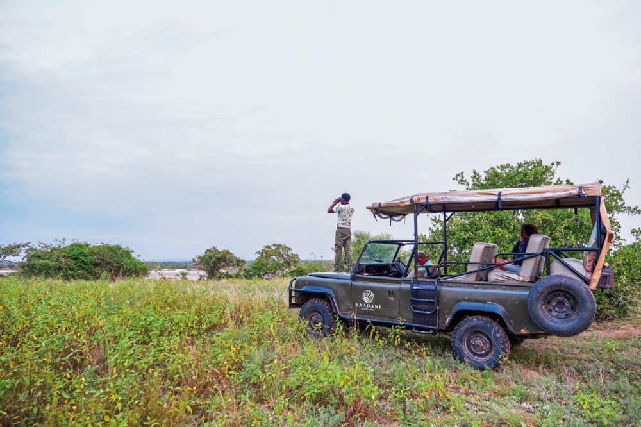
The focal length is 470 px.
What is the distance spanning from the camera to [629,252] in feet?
35.7

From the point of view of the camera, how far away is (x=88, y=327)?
702cm

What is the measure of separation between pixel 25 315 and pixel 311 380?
215 inches

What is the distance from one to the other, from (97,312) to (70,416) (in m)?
3.56

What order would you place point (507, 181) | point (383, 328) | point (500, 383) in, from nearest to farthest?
1. point (500, 383)
2. point (383, 328)
3. point (507, 181)

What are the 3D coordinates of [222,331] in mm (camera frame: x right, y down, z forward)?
(-1724, 2086, 8281)

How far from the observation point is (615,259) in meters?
10.6

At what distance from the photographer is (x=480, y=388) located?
5.91m

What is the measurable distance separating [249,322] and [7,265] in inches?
735

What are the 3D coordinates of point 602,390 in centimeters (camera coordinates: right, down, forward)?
(359, 225, 598)

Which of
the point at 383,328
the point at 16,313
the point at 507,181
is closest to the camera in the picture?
the point at 16,313

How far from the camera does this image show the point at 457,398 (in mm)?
5371

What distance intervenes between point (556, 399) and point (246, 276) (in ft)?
54.6

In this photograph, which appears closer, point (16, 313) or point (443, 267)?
point (16, 313)

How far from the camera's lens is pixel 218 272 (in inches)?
842

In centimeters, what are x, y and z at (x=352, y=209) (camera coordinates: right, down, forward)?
(80, -9, 1177)

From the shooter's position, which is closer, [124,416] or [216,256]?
[124,416]

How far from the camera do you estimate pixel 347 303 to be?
27.5 feet

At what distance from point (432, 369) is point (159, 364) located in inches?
152

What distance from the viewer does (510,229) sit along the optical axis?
11.6m

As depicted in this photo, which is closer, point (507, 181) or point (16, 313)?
point (16, 313)

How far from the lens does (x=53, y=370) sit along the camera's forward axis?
5703 mm

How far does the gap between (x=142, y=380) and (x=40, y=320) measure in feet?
7.14
